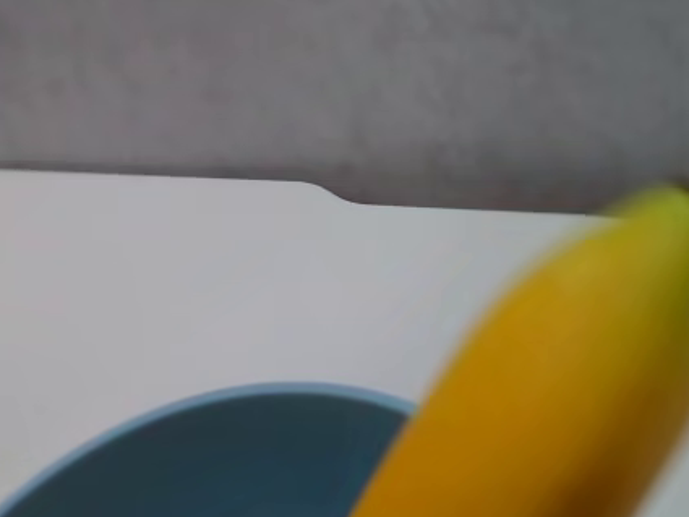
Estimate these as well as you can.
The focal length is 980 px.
| pixel (x=603, y=201) camera range (millimeters) | 565 |
| pixel (x=86, y=78) depth value (millimeters) | 698 |
| extra camera distance pixel (x=0, y=115) compared to pixel (x=362, y=221) (millimeters) | 161 |
| camera range to pixel (x=159, y=203) (millimeters) | 675 |
| depth offset pixel (x=472, y=269) relative to pixel (x=419, y=391) (millimeters) | 74 |
| est. distance pixel (x=472, y=269) to pixel (x=603, y=201) (millimeters) | 98 |
